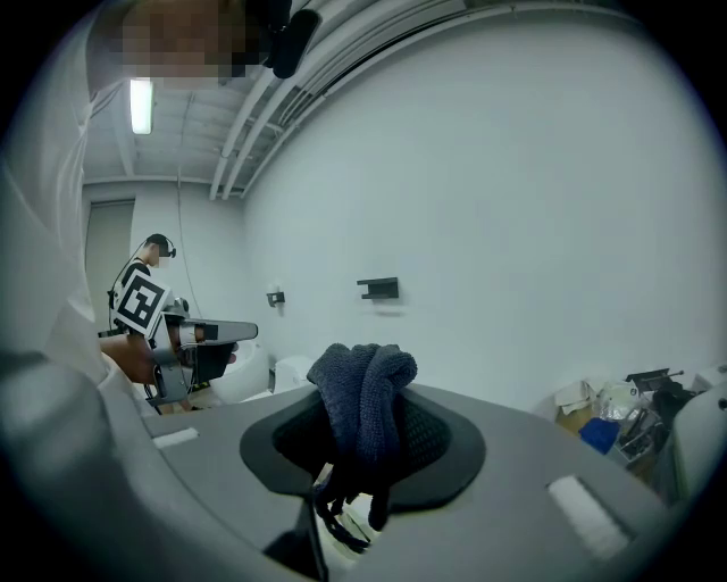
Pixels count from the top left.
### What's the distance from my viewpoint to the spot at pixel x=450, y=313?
Roughly 64.8 centimeters.

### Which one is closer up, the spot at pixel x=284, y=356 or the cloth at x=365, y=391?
The cloth at x=365, y=391.

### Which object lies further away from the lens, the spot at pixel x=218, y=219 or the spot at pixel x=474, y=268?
The spot at pixel x=218, y=219.

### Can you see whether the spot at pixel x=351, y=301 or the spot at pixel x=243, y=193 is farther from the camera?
The spot at pixel x=243, y=193.

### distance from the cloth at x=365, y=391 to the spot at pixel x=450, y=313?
Roughly 66.8 centimeters.

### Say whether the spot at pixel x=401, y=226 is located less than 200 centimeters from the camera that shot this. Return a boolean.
True

